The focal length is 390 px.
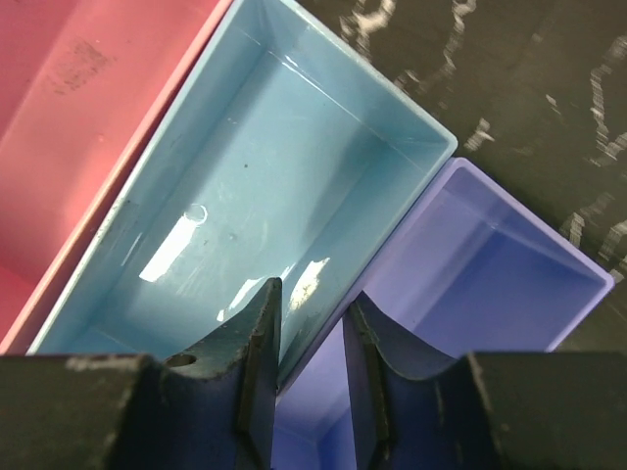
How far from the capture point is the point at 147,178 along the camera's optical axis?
0.406 ft

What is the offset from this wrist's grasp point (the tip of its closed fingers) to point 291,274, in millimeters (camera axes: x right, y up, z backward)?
(-11, 2, -41)

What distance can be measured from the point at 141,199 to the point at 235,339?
0.229 feet

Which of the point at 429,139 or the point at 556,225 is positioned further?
the point at 556,225

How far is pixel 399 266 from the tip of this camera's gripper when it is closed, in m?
0.066

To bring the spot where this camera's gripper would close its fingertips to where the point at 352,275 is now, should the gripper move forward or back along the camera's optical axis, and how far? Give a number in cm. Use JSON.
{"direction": "back", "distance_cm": 2.8}

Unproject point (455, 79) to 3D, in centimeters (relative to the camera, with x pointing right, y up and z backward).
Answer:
(7.0, 8.1, -19.3)

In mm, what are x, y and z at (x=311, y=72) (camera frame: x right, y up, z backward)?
(-3, 70, -161)

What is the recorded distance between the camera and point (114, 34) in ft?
0.562

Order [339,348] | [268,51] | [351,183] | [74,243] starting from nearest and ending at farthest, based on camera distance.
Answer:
[74,243] < [268,51] < [351,183] < [339,348]

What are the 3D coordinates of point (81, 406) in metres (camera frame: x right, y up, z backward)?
(-0.019, -0.014, -0.031)

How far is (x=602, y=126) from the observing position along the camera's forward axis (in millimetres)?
182

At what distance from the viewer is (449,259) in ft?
0.625

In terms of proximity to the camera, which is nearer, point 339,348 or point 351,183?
point 351,183

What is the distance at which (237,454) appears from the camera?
6.8 centimetres

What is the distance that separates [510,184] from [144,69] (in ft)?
0.607

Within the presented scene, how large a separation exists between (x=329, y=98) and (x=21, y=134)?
145mm

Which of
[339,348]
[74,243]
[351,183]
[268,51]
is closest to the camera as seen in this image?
[74,243]

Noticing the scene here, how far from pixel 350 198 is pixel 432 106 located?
0.222 feet

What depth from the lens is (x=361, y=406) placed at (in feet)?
0.276

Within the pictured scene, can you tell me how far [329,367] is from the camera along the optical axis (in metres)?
0.209

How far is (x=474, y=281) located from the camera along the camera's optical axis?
7.01 inches

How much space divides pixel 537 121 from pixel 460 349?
11.7cm

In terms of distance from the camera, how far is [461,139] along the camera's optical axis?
0.195m

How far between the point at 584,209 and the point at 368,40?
5.42 inches

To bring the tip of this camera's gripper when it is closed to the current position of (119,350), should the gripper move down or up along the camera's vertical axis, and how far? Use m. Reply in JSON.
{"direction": "down", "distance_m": 0.034}

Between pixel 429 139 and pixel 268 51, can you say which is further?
pixel 268 51
